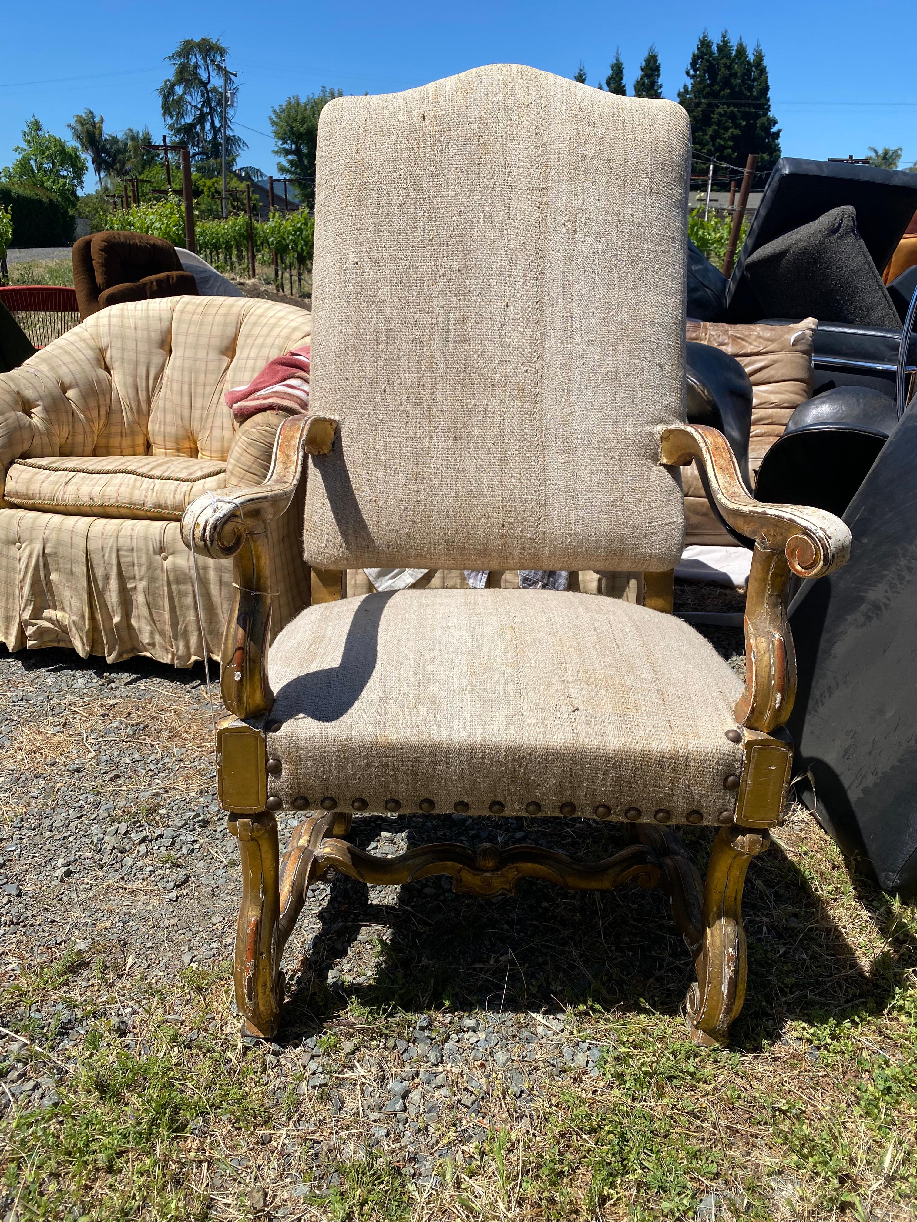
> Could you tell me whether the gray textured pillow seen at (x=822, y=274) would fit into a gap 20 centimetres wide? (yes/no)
No
